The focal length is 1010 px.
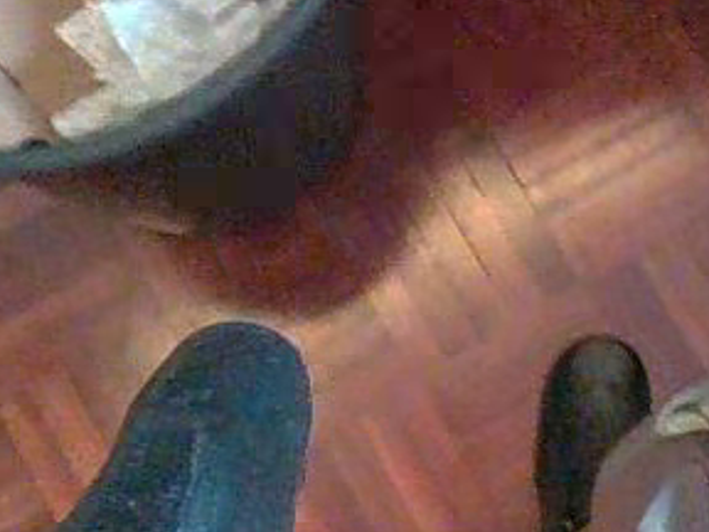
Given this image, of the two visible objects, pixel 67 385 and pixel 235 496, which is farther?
pixel 67 385

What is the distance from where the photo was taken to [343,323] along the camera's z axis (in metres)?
0.668

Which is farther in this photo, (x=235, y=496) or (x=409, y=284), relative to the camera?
(x=409, y=284)

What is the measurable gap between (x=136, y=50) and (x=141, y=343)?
220 millimetres

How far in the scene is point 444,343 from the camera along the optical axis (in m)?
0.657

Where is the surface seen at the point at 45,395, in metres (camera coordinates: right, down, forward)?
(-0.205, 0.087, 0.680)

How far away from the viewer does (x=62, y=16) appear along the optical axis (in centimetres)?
58.3

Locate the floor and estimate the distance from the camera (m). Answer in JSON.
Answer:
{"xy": [478, 227], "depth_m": 0.665}

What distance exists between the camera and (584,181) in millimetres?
661

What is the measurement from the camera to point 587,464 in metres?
0.576

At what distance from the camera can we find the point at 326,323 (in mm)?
670

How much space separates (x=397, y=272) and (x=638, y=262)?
0.161 meters

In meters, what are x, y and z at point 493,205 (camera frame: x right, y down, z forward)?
(0.092, -0.040, 0.666)

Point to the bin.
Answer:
(35, 144)

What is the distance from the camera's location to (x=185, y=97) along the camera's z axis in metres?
0.399

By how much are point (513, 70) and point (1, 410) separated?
1.349 ft

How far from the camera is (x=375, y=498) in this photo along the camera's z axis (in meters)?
0.649

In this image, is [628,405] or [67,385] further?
[67,385]

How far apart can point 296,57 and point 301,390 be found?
340 mm
